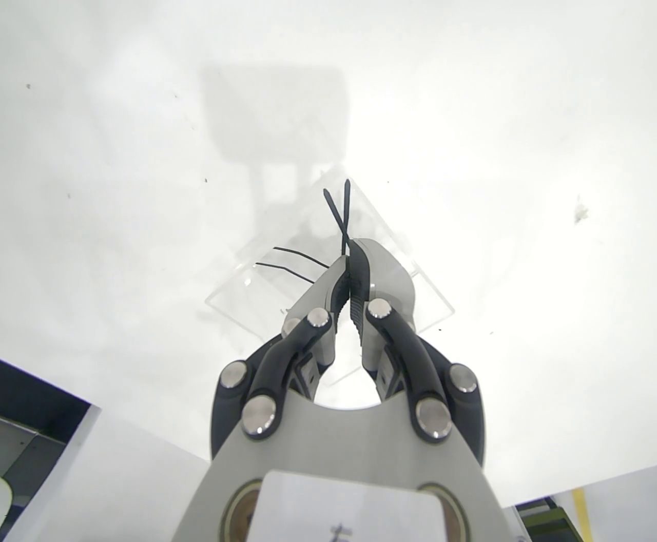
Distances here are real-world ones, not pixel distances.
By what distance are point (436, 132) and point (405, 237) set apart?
0.062m

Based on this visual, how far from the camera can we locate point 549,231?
0.505 feet

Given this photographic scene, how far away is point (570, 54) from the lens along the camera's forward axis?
4.45 inches

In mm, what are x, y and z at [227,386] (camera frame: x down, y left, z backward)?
(40, 36, -68)

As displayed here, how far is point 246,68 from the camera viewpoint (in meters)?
0.106

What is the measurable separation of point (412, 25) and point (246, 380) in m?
0.158

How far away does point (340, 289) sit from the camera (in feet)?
0.347

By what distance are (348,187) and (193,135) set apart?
0.083 m

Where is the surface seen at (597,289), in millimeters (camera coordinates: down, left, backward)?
(28, -195, -179)

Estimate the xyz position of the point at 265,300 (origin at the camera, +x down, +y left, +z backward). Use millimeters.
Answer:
(33, 59, -163)

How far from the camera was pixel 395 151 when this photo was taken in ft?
0.414

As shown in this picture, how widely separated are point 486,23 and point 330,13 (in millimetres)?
72

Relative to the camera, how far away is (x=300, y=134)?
119mm

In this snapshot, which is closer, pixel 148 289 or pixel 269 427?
pixel 269 427

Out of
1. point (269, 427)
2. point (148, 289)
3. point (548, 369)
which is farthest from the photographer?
point (548, 369)

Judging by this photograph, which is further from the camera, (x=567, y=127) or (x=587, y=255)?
(x=587, y=255)

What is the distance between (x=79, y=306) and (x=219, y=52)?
18.5cm

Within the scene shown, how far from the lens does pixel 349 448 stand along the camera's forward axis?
54 millimetres

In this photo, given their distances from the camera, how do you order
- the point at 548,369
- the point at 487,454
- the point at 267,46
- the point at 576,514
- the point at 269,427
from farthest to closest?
the point at 576,514
the point at 487,454
the point at 548,369
the point at 267,46
the point at 269,427

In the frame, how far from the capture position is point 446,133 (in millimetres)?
124

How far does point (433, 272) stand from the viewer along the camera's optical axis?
0.162m

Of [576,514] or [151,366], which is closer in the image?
[151,366]

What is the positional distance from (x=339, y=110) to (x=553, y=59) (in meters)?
0.109
